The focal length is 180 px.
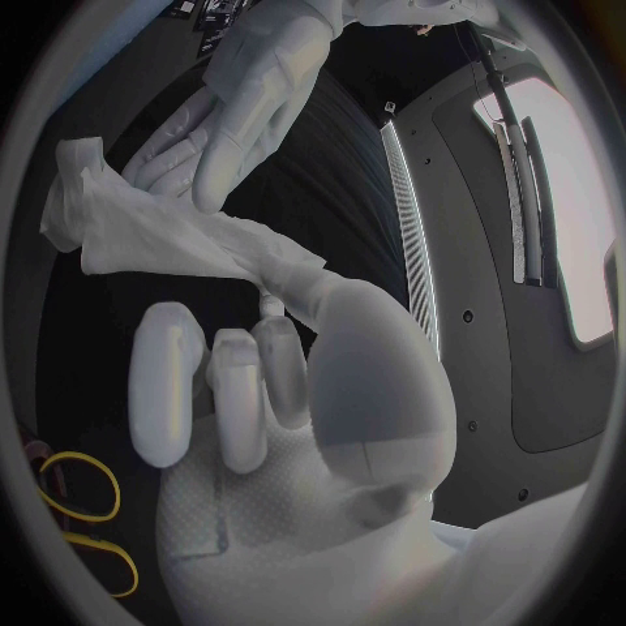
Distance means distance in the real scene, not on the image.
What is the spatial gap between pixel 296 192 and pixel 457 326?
1.281 meters

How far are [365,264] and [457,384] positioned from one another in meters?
0.967

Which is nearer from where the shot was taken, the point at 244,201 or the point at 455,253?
the point at 244,201

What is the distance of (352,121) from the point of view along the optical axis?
3.932ft

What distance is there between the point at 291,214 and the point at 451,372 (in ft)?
4.389

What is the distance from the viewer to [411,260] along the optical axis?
1.365 meters

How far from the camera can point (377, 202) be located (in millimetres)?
1204

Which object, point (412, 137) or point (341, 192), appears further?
point (412, 137)

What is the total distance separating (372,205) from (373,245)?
0.285 meters

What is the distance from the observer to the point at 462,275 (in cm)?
100.1

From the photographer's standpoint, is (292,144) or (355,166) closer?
(292,144)

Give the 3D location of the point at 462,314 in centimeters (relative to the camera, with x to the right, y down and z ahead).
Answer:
(112.0, 1.4, 98.3)

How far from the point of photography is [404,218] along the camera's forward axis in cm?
143.5

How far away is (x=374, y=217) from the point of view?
3.735 ft

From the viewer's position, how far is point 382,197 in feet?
4.243

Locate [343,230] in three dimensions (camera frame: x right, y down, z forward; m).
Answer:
(0.188, -0.349, 0.875)

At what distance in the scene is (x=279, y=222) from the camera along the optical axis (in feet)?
2.050

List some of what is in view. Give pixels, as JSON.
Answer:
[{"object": "sheet mask", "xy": [157, 235]}]
